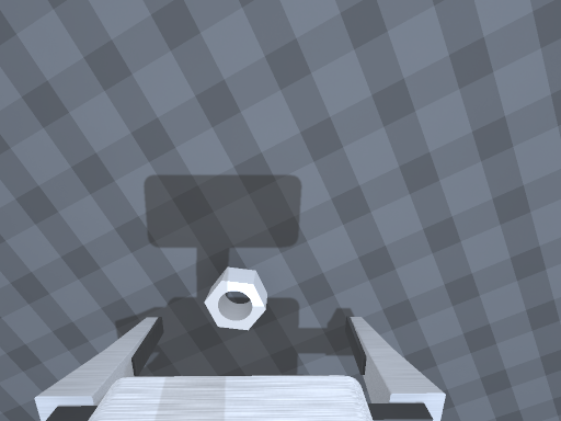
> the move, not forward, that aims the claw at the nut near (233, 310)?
left by 11 millimetres, up by 2 millimetres
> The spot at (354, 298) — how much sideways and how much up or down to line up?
right by 52 millimetres, up by 6 millimetres
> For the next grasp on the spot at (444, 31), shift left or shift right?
right
